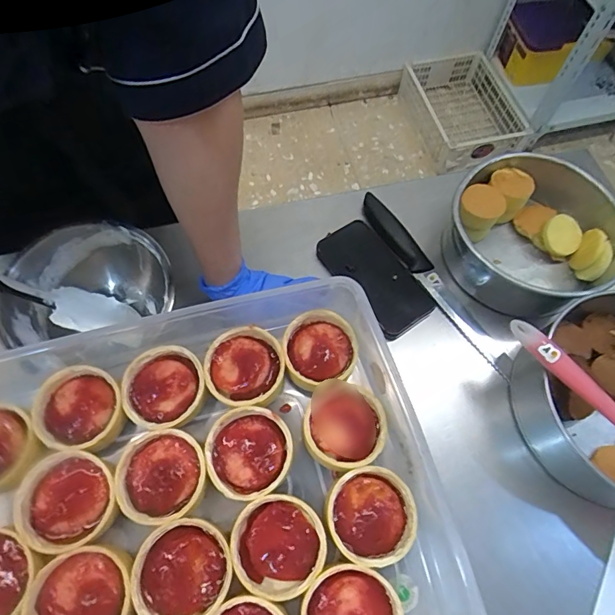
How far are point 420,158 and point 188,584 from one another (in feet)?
5.101

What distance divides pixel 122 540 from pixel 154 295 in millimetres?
244

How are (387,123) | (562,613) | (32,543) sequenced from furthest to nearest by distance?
(387,123) → (562,613) → (32,543)

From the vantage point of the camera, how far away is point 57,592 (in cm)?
30.1

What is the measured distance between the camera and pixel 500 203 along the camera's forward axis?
511mm

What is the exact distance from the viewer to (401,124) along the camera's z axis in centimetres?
162.0

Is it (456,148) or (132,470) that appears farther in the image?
(456,148)

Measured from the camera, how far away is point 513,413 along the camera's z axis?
451 mm

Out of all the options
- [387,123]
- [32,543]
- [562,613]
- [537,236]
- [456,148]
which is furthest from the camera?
[387,123]

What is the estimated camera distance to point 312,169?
5.084ft

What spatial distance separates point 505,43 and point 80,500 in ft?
5.927

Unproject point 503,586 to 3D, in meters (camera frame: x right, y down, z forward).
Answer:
(0.178, 0.253, 0.392)

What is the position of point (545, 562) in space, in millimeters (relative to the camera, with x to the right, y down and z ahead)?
(218, 234, 397)

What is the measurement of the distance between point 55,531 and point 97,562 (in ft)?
0.130

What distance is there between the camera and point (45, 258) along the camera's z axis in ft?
1.492

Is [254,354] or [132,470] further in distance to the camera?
[254,354]

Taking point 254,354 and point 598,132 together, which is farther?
point 598,132

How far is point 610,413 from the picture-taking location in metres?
0.377

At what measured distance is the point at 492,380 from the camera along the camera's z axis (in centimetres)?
48.4

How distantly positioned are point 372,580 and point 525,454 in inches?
8.79

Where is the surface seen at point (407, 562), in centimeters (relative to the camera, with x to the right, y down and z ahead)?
(7.8, 19.8, 33.6)

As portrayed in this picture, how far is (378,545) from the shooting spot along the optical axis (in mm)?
321

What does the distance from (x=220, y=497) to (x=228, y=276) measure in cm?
20.4
